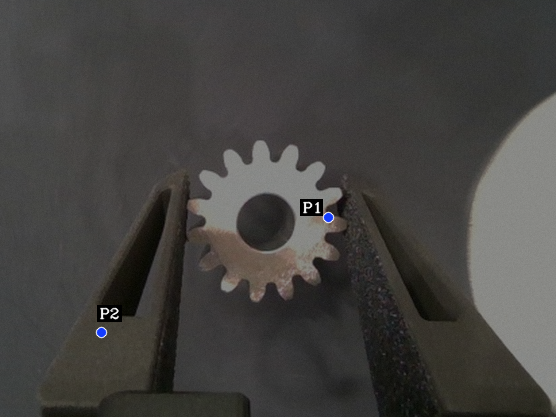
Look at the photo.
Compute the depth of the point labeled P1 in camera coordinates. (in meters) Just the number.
0.122
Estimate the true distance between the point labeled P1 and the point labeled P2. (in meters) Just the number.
0.070
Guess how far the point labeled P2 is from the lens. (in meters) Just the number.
0.069
